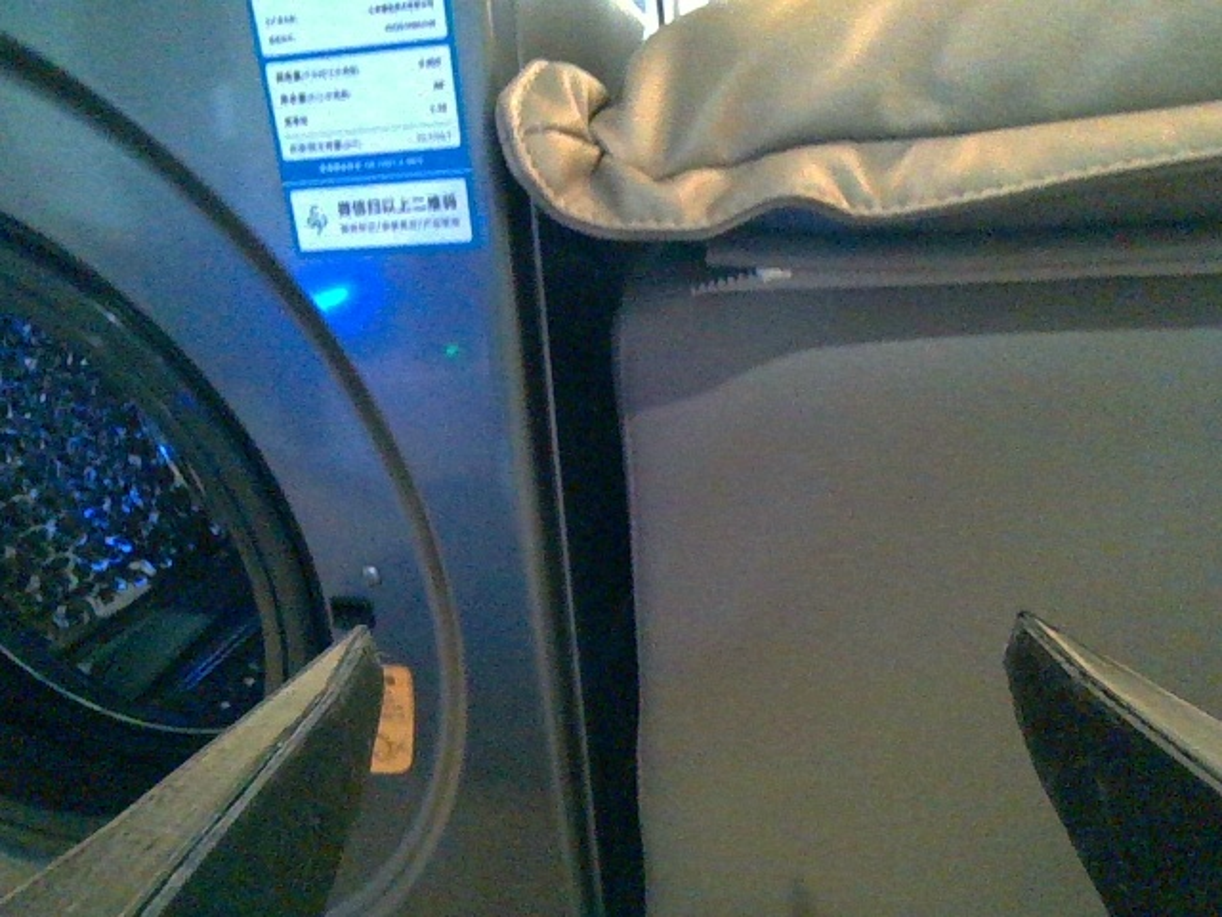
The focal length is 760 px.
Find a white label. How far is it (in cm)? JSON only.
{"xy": [392, 214], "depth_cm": 25.3}
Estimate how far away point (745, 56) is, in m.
0.23
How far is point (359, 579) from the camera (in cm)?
31.9
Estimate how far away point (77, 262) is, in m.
0.29
